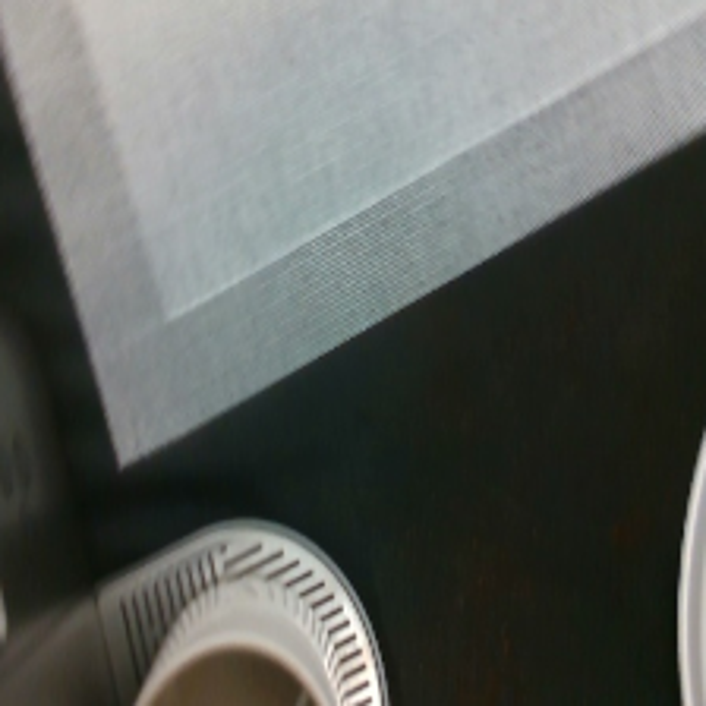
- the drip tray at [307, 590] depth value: 39.7 cm
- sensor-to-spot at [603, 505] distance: 43.9 cm
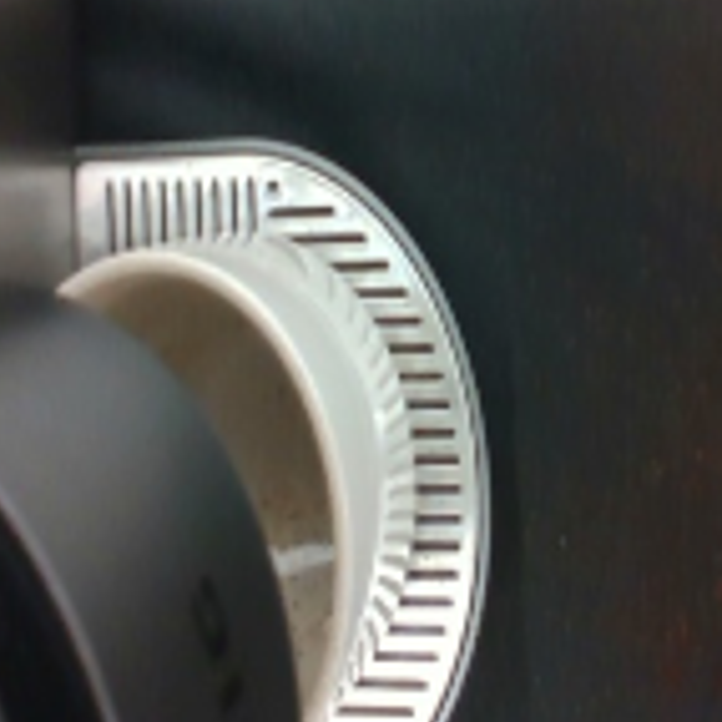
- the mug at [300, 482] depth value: 37.2 cm
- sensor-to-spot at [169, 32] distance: 40.5 cm
